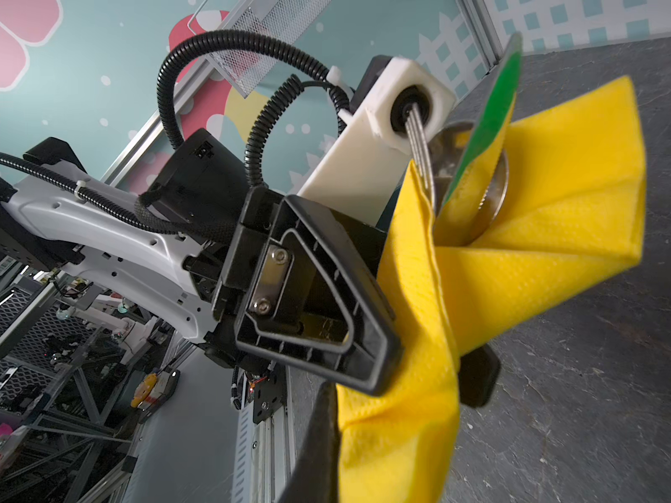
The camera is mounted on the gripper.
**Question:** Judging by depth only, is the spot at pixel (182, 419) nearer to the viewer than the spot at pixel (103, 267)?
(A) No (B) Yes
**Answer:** (A) No

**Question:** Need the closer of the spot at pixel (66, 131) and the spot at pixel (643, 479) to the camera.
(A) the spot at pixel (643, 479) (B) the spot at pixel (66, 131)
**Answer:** (A) the spot at pixel (643, 479)

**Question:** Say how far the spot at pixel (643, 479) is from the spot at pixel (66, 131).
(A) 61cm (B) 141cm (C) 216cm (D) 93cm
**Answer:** (D) 93cm

